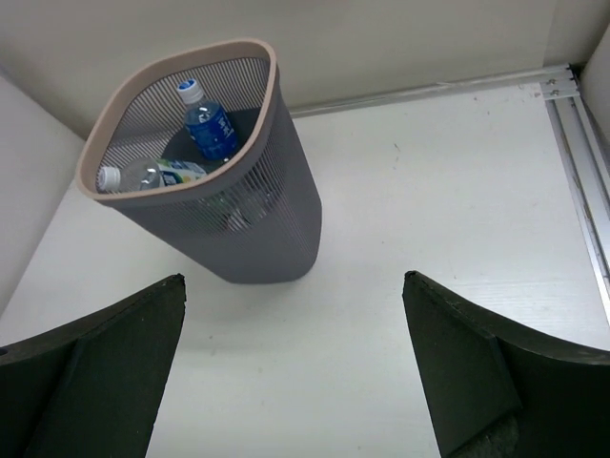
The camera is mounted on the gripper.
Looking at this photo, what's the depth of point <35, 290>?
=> about 80.3 centimeters
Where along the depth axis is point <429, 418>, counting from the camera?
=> about 47.3 centimeters
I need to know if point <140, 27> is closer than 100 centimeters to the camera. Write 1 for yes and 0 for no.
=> 1
